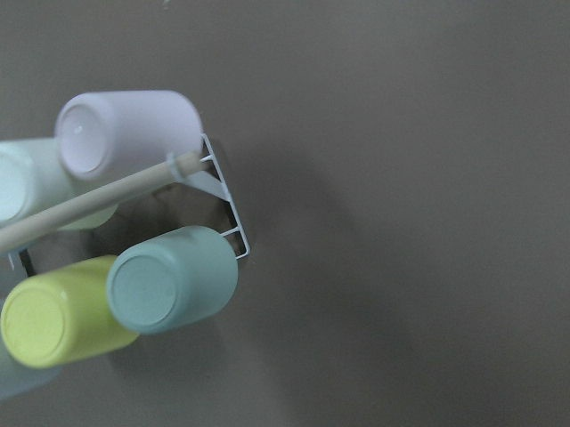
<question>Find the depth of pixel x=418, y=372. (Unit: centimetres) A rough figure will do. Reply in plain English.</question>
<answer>Pixel x=418, y=372 lies at roughly 40 cm from the camera.</answer>
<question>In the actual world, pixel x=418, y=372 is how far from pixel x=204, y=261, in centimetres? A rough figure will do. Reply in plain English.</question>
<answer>The straight-line distance between pixel x=418, y=372 and pixel x=204, y=261 is 24 cm.</answer>
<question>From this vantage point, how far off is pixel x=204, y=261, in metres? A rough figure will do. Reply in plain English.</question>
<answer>Pixel x=204, y=261 appears at a camera distance of 0.30 m.</answer>
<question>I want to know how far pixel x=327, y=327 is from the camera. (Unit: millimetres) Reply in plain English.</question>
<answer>The camera is separated from pixel x=327, y=327 by 409 mm.</answer>
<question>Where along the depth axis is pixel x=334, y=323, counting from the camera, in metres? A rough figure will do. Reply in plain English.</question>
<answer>From the viewpoint of this photo, pixel x=334, y=323 is 0.41 m away.</answer>
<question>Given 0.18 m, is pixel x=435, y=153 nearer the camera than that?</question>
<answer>No.</answer>
